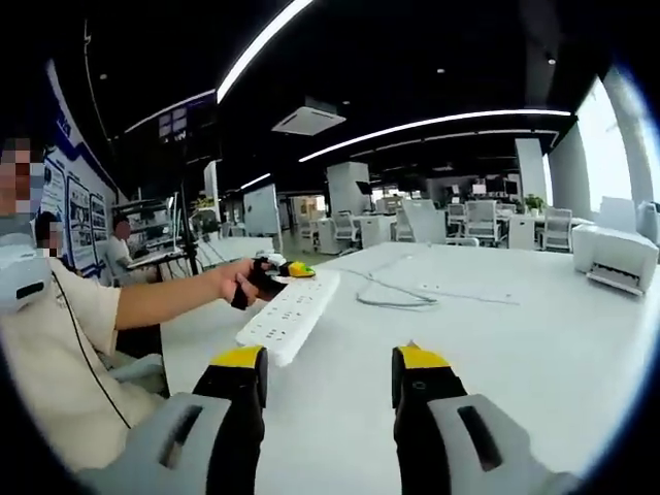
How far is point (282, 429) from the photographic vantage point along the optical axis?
0.578 ft

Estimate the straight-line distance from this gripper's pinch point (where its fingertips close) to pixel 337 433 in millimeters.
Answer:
144

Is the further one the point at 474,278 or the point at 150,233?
the point at 150,233

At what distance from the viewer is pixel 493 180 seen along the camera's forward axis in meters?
4.281

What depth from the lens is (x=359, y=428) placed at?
17.4 cm

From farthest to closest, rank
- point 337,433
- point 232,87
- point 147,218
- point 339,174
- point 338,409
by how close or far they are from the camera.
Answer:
point 339,174 → point 147,218 → point 232,87 → point 338,409 → point 337,433

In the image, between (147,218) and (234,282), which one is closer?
(234,282)

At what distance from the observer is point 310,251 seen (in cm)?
533.1

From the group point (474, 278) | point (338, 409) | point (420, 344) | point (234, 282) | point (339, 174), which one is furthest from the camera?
point (339, 174)

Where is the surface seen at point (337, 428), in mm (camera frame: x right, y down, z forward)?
(9, 192, 177)

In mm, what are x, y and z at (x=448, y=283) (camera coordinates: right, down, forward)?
(334, 91, 543)

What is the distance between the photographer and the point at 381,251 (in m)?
1.049

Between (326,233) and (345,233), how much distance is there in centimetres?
54.4

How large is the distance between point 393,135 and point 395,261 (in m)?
4.901

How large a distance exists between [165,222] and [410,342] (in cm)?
533.6

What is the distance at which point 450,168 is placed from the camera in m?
4.853

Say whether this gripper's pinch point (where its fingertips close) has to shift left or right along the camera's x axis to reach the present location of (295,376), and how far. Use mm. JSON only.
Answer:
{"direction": "left", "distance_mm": 60}

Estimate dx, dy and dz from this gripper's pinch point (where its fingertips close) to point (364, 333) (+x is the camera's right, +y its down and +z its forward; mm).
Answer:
(53, 96, 246)

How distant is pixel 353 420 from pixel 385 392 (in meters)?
0.058

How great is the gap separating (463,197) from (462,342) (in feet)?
19.234

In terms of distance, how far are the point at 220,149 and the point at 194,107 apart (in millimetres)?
273

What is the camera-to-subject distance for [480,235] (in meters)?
2.368

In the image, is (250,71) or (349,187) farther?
(349,187)

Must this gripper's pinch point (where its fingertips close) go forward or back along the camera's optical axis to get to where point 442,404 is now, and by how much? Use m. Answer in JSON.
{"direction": "back", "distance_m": 0.068}

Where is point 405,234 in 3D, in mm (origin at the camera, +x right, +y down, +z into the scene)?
(1329, -282, 3623)

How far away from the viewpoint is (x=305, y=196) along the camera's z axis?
5675mm

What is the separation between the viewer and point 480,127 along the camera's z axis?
138.24 inches
